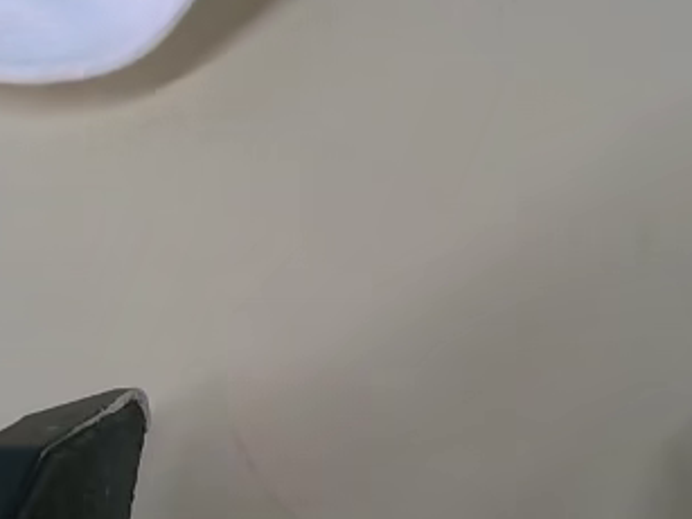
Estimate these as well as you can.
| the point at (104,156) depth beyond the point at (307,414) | 2.2cm |
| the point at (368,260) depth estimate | 12.8cm |
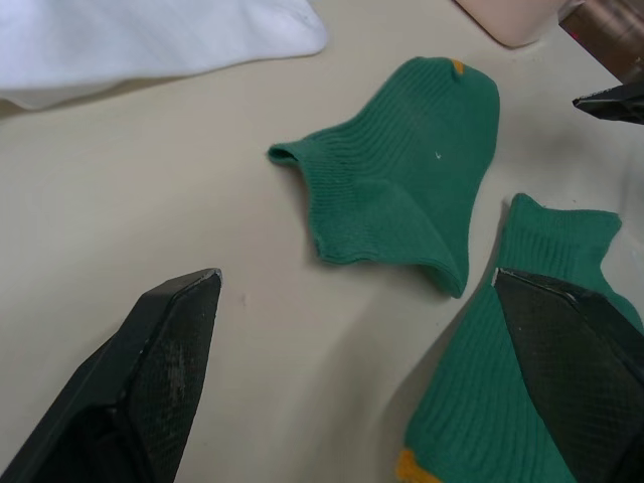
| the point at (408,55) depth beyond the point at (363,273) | 11.8cm |
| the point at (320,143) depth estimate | 16.8cm |
